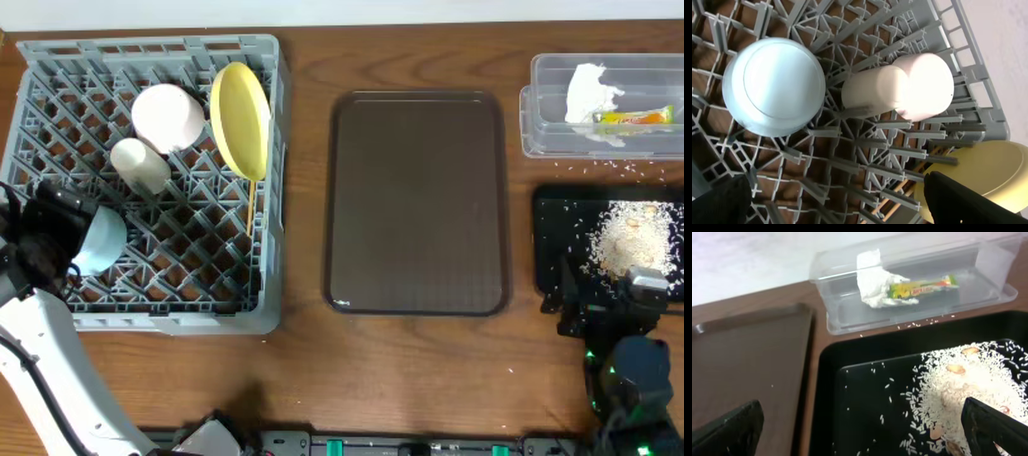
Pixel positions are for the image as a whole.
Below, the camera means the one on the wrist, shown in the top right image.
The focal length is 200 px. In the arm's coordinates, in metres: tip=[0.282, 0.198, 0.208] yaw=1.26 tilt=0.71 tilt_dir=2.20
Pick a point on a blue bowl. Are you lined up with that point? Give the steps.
Blue bowl: at (773, 86)
Going straight down, the gripper lands at: (765, 149)
Error right in the image ~ -0.009 m, after correcting for the viewing angle (in raw pixels, the point is right of the landing spot)
Error up in the image ~ 0.070 m
Image right, in the arm's axes = (cos(yaw), sin(yaw)) = (cos(1.26), sin(1.26)) = (0.306, 0.952)
Image up, in the arm's axes = (-sin(yaw), cos(yaw)) = (-0.952, 0.306)
Move = error right * image right + error up * image up = -0.009 * (0.306, 0.952) + 0.070 * (-0.952, 0.306) = (-0.069, 0.013) m
Goal = tip + move = (0.282, 0.198) + (-0.069, 0.013) = (0.213, 0.211) m
Distance to move = sqrt((-0.069)**2 + 0.013**2) = 0.070 m
Lined up (within 0.02 m)? 0.070 >= 0.02, so no
